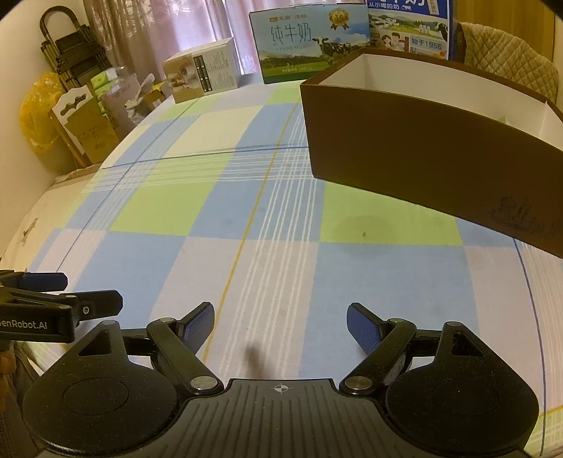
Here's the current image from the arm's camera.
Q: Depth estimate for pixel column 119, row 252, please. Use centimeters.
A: 29.0cm
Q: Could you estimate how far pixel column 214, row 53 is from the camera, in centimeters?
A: 51.4cm
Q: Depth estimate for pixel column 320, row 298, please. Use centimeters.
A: 21.4cm
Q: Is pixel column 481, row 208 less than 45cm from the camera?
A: yes
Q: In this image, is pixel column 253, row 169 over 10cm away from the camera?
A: yes
